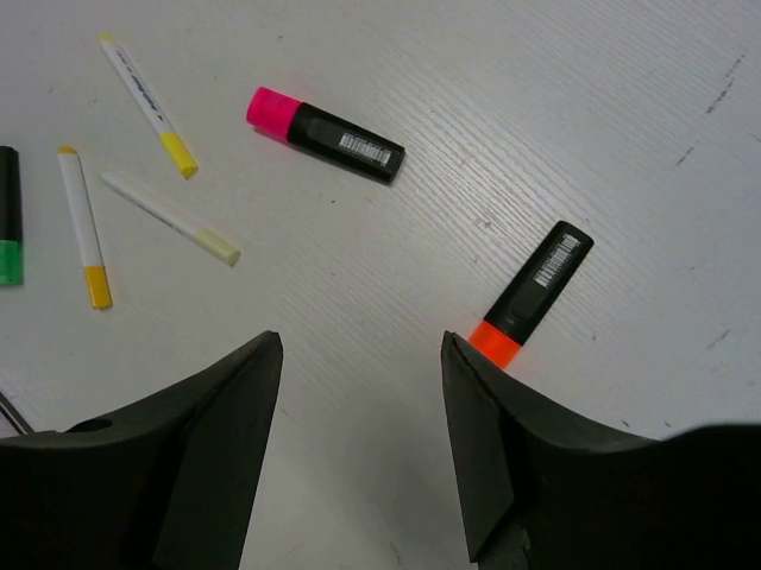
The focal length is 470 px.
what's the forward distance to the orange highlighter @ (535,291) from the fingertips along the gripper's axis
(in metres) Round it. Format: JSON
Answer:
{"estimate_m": 0.09}
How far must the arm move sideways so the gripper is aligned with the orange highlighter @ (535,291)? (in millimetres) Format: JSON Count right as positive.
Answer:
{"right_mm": 94}
